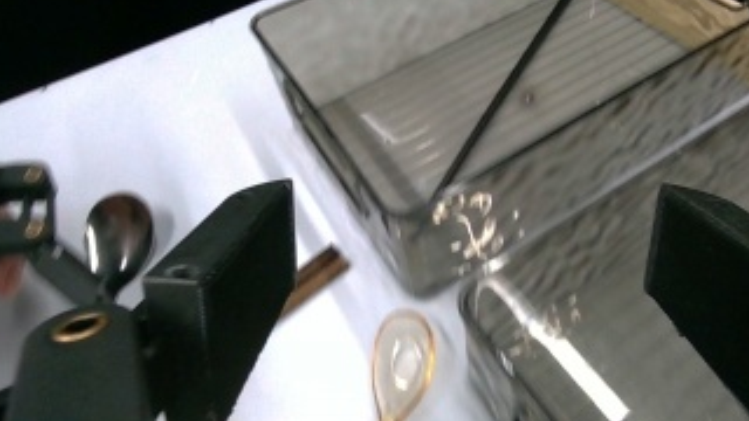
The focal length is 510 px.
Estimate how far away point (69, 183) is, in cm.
31.2
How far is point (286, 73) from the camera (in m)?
0.237
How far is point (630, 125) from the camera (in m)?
0.232
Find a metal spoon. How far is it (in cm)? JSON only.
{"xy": [120, 237], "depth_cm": 25.9}
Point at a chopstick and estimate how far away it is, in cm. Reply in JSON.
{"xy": [324, 270], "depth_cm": 25.4}
